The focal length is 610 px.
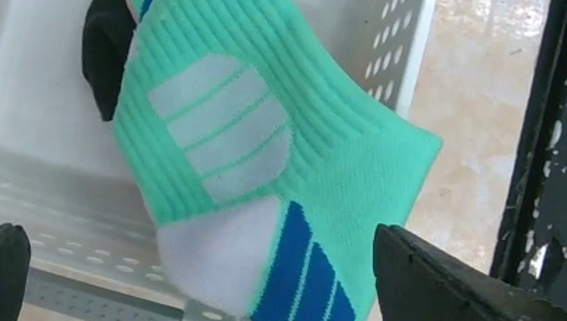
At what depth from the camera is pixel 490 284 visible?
0.110 m

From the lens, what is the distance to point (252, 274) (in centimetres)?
20.7

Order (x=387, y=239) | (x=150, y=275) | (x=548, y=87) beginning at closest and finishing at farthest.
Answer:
(x=387, y=239) < (x=150, y=275) < (x=548, y=87)

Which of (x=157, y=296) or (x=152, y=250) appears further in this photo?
(x=152, y=250)

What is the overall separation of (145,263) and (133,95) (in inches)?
4.05

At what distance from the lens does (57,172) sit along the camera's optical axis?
307mm

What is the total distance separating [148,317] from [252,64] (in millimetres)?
106

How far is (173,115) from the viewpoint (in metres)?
0.226

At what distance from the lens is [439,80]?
0.327 metres

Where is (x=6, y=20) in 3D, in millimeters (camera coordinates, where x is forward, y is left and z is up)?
(304, 147, 75)

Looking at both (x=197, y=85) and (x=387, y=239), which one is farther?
(x=197, y=85)

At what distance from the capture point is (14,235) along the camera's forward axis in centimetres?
13.3

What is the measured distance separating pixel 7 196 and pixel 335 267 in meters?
0.187

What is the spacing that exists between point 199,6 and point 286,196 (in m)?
0.077

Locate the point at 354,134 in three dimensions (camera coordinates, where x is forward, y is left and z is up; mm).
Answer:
(219, -24, 9)

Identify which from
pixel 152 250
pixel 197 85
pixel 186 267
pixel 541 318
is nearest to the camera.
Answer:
pixel 541 318

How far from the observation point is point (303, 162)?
221 mm

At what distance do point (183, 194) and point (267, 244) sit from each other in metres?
0.037

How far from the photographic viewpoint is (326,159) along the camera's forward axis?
0.220 metres

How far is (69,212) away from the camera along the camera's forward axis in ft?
1.011

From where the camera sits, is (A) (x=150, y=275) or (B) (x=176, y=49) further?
(A) (x=150, y=275)

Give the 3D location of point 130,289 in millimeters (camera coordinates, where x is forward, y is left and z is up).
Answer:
(301, 79, -66)
